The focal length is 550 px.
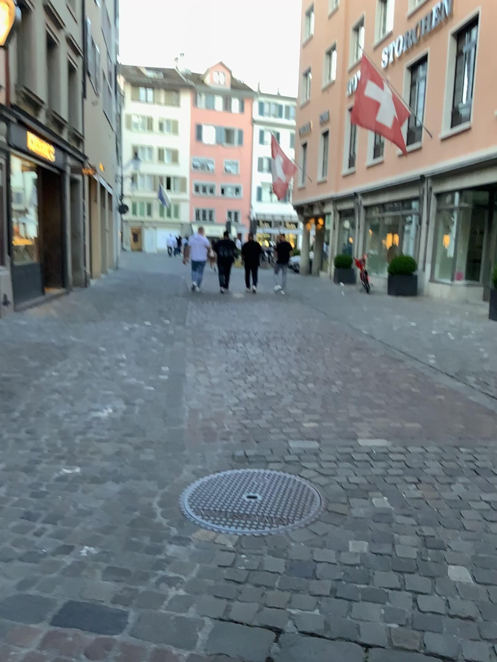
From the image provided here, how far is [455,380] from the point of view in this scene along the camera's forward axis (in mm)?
4676

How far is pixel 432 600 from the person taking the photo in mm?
1961

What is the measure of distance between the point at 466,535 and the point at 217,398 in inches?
89.3

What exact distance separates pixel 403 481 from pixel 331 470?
1.31ft

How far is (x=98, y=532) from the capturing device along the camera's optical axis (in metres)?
2.40

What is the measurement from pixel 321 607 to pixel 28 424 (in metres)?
2.46

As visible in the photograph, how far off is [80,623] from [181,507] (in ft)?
2.89

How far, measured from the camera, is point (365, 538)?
2.39m

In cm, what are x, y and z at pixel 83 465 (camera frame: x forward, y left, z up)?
(314, 94, -81)

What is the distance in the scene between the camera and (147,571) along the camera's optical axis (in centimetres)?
212

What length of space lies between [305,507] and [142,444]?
1.30 m

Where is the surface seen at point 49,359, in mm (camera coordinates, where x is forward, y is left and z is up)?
(4820, 1731, -312)

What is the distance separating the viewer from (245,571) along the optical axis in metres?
2.14

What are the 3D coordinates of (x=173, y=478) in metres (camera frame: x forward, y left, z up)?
(3.02, 0.41, -0.85)

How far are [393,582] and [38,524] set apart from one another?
5.02ft

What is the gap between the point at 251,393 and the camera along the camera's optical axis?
4.43 m

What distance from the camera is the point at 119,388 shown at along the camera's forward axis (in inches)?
175

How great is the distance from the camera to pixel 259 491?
281cm
